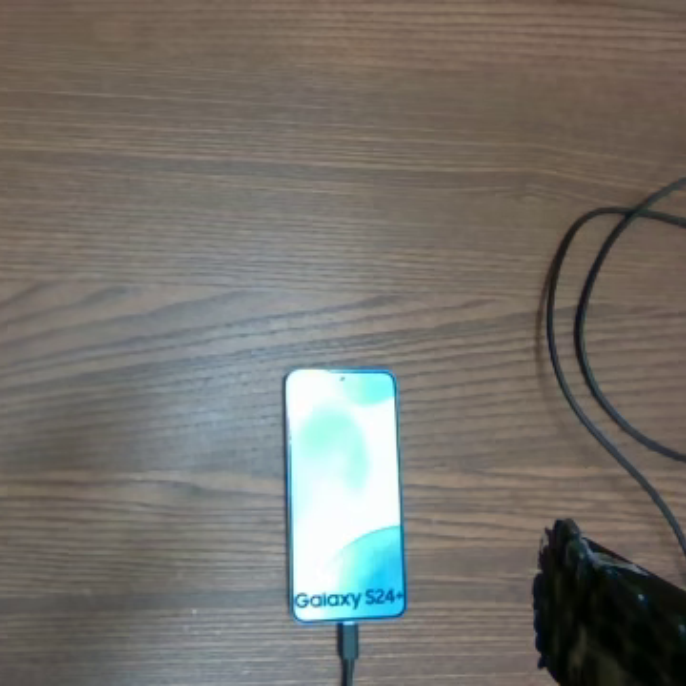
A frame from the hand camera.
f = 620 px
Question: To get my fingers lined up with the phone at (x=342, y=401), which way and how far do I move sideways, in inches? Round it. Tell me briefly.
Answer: Should be 2 in to the right.

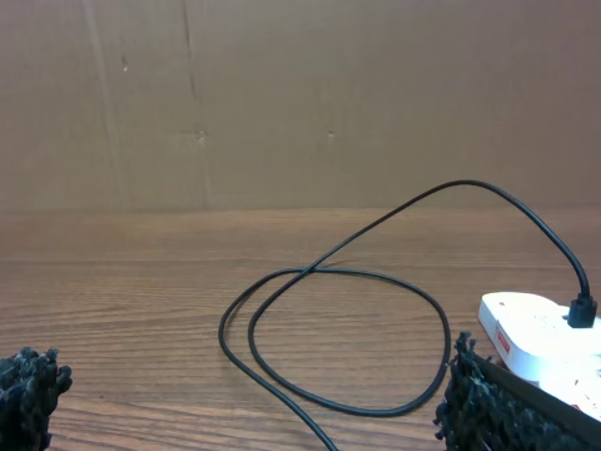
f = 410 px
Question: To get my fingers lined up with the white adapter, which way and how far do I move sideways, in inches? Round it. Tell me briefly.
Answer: Should be 8 in to the right.

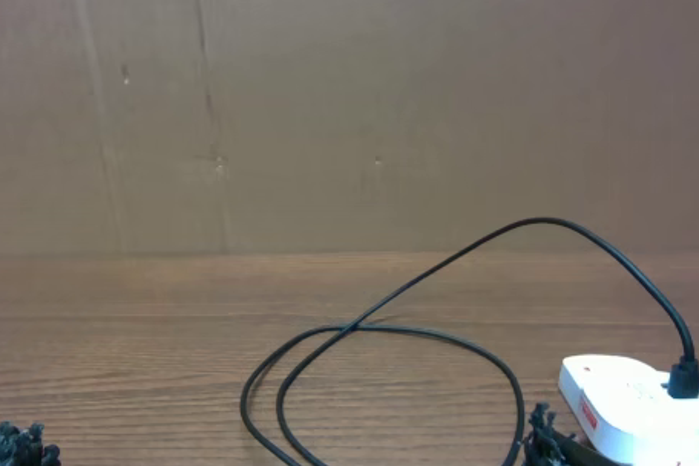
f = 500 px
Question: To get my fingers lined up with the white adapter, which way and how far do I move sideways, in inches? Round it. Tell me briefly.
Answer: Should be 8 in to the right.

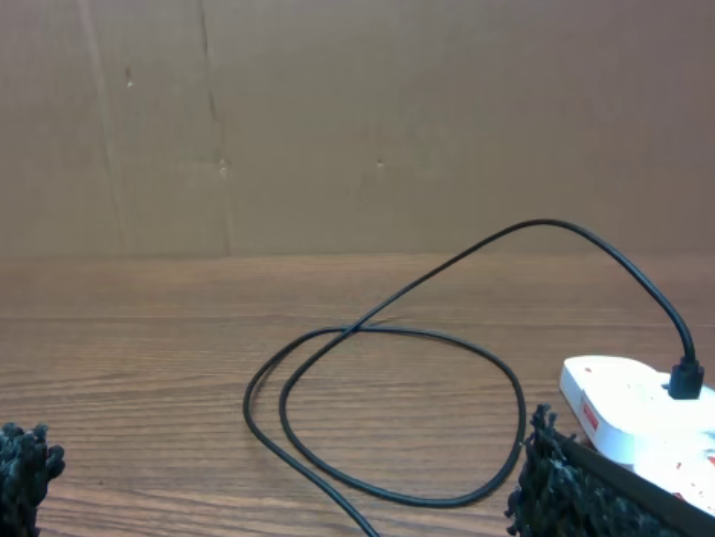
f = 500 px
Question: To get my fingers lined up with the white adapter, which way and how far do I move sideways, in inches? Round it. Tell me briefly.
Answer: Should be 8 in to the right.

